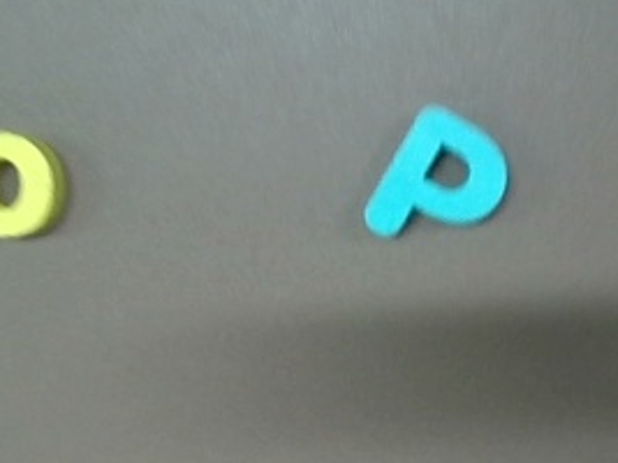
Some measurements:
Is the spot at pixel x=443, y=334 in excess of 500 mm from the lens?
1. Yes
2. No
-> 2
Kindly provide the distance between the spot at pixel x=366, y=137 and the spot at pixel x=447, y=156. (in millimeters)
-> 19 mm
If I'm looking through this camera, how far away is the spot at pixel x=366, y=137?
1. 207 mm
2. 382 mm
-> 1
Estimate how far from the lens the spot at pixel x=1, y=144 is.
1. 65 mm
2. 215 mm
3. 118 mm
-> 2
Measure the straight-line distance from the spot at pixel x=1, y=144 to the spot at pixel x=540, y=362.
1. 32 mm
2. 16 mm
3. 134 mm
4. 66 mm
-> 3
From the spot at pixel x=149, y=318, how far is the spot at pixel x=443, y=334?
1. 273 mm
2. 111 mm
3. 70 mm
4. 174 mm
-> 3
